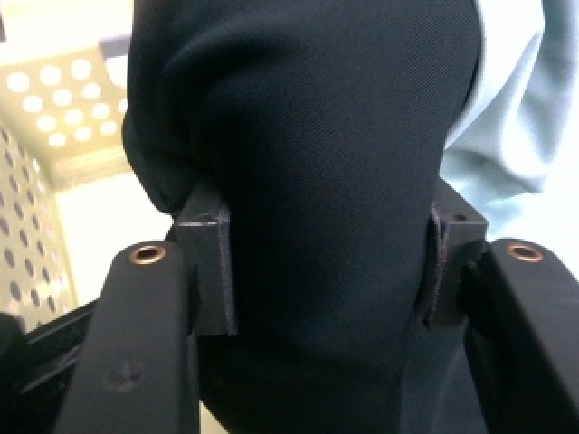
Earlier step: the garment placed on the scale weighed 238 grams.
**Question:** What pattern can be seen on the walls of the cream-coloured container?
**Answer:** The walls have rows of round holes.

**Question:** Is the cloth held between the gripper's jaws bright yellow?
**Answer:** No, the cloth between the jaws is very dark, close to black.

**Question:** What is the distance between the camera and the spot at (158, 219)?
**Answer:** Roughly 0.250 metres.

**Question:** Which one is more in the foreground, the basket at pixel (11, 163) or the black cloth at pixel (319, 136)?
**Answer:** The black cloth.

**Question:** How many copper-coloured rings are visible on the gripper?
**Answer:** Two rings.

**Question:** Where along the depth axis is the spot at (212, 118), counting from the camera?
**Answer:** Roughly 0.083 metres.

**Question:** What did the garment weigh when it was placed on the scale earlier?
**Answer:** It weighed 238 grams.

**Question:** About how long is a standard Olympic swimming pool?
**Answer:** 50 metres.

